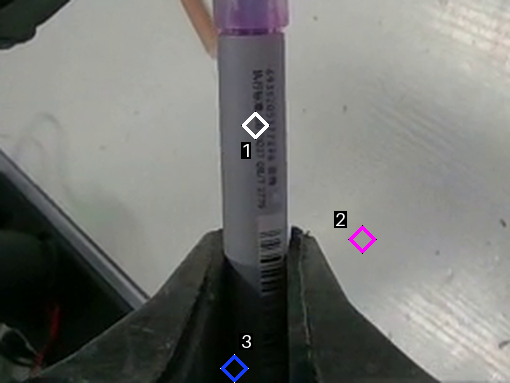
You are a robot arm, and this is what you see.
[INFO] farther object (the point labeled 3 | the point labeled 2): the point labeled 2
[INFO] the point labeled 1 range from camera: 12 cm
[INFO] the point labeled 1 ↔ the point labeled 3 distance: 4 cm
